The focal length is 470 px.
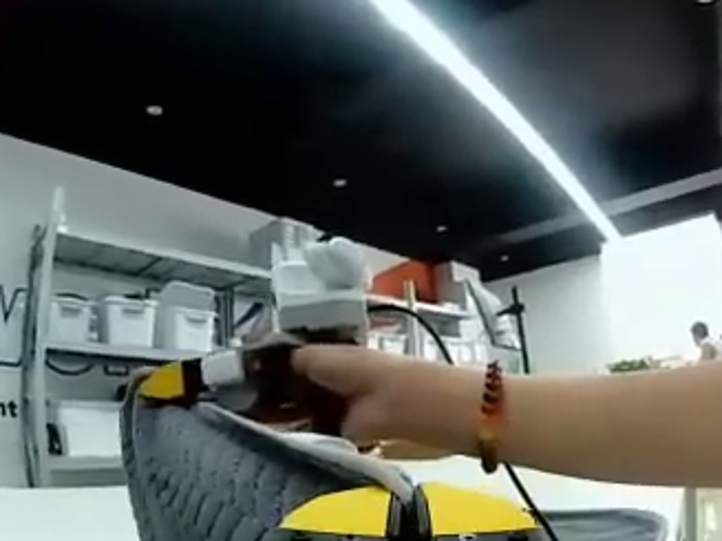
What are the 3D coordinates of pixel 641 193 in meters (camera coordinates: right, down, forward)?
(2.952, -0.842, 4.271)

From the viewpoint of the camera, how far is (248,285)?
3235 millimetres

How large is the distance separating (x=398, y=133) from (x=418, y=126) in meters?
0.15

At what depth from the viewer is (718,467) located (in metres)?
0.20

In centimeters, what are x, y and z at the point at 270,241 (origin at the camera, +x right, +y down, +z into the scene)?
(-63.9, -20.2, 325.3)

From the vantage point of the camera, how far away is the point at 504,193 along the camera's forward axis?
4244mm

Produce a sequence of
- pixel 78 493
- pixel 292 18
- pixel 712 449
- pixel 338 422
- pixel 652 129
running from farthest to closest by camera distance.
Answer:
1. pixel 652 129
2. pixel 292 18
3. pixel 78 493
4. pixel 338 422
5. pixel 712 449

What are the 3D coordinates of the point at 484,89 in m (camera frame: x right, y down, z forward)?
(0.664, -1.001, 2.374)

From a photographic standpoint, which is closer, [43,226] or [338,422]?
[338,422]

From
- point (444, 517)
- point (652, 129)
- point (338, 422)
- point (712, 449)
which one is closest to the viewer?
point (444, 517)

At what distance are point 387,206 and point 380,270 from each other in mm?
825

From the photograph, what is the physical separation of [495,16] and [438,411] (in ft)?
8.74

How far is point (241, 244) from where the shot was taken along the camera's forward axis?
11.738 feet

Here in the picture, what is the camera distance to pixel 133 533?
1.964ft

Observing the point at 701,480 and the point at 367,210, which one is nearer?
the point at 701,480

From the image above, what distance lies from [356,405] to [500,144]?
11.728ft

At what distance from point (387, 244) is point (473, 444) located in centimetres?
459.1

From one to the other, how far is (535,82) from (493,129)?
0.55 meters

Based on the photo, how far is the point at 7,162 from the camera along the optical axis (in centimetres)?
226.0

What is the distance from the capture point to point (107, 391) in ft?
8.11

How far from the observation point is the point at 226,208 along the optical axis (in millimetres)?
3563

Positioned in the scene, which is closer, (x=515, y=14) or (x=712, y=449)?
(x=712, y=449)

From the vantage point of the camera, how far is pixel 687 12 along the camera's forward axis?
6.714ft
